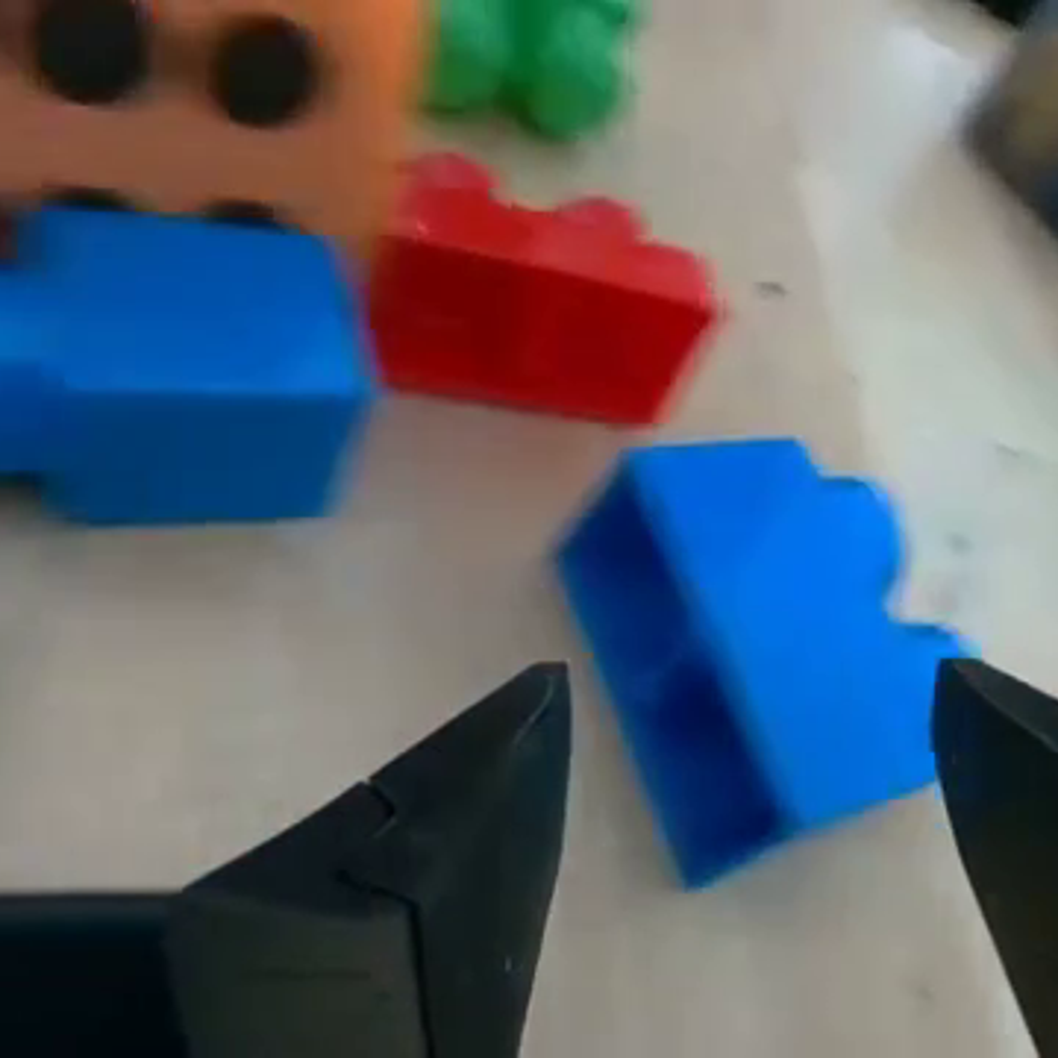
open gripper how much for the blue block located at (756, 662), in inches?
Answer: approx. 2.3 inches
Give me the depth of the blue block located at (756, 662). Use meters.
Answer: approx. 0.138 meters
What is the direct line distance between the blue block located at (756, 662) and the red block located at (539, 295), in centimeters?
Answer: approx. 7.5 centimeters
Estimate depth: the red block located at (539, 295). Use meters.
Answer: approx. 0.166 meters
